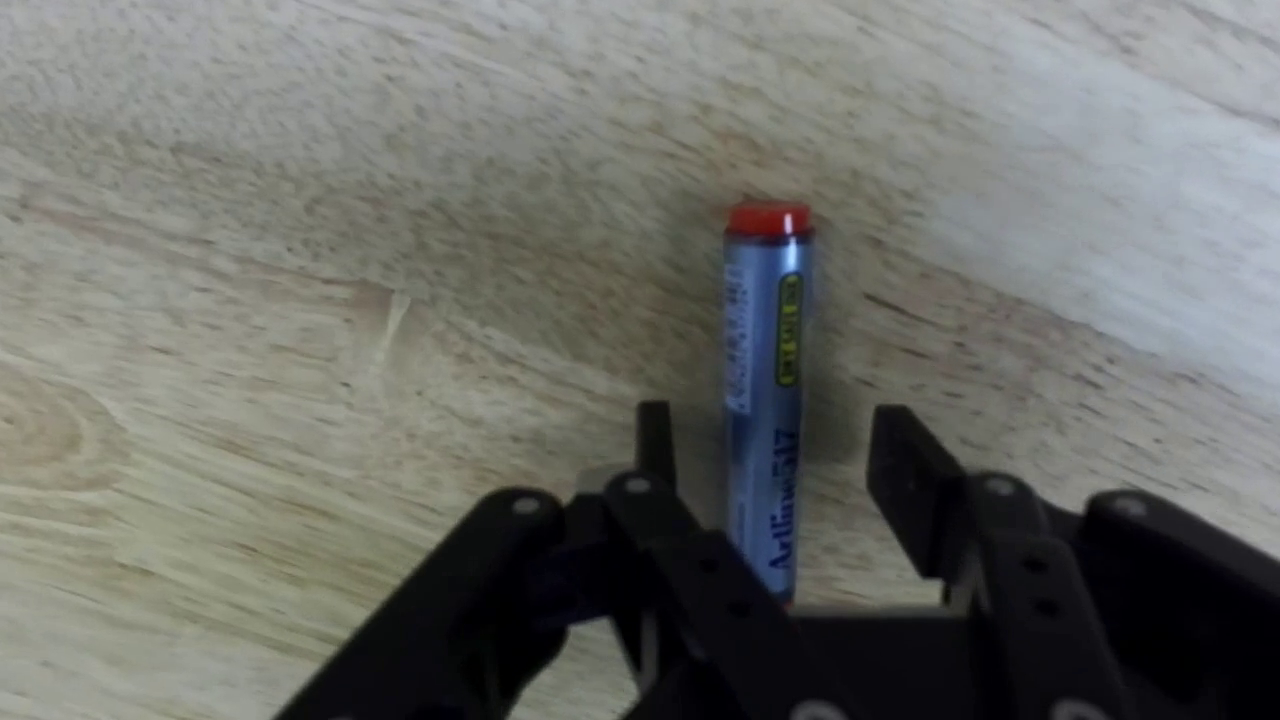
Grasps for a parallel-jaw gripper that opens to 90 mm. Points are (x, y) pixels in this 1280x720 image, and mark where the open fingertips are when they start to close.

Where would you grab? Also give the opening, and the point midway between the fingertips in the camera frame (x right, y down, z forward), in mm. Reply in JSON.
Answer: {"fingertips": [[671, 396], [844, 395]], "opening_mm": 40, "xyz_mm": [27, 8, 170]}

